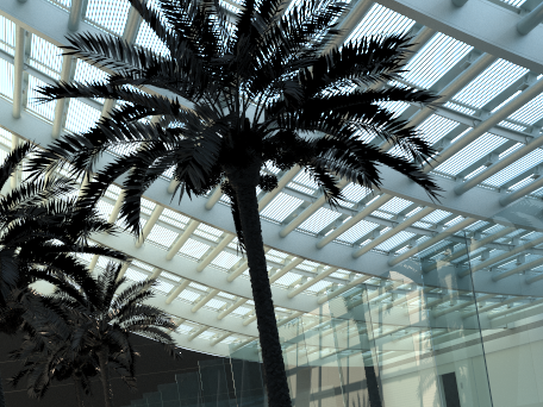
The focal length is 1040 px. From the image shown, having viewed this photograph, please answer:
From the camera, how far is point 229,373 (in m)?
20.2

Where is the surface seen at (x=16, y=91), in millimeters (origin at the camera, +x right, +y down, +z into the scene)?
(-5398, -2308, 22933)

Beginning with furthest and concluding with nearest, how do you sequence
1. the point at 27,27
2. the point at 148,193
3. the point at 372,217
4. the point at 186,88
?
the point at 148,193
the point at 372,217
the point at 27,27
the point at 186,88

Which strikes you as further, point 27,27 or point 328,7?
point 27,27

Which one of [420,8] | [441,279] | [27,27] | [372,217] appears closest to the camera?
[441,279]

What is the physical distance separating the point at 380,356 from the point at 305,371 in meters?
2.97

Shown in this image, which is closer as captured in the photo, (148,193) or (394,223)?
(394,223)

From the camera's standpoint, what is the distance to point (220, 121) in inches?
469

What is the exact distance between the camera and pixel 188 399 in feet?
75.8

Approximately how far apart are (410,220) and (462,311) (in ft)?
41.0

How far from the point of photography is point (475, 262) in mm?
9835

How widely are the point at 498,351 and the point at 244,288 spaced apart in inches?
865

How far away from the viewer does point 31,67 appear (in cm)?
2188

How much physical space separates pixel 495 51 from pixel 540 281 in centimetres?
600

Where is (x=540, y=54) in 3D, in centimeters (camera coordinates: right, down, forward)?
(354, -193, 1409)

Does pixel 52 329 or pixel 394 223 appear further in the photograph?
pixel 52 329

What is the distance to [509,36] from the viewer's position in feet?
46.0

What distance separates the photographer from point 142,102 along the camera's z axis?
1291cm

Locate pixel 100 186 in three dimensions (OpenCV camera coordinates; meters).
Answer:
(-2.18, -0.20, 13.59)

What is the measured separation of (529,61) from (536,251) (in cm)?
589

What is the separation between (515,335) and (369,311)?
3571 millimetres

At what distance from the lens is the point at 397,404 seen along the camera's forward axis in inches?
471

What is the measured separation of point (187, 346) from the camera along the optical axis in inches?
1678
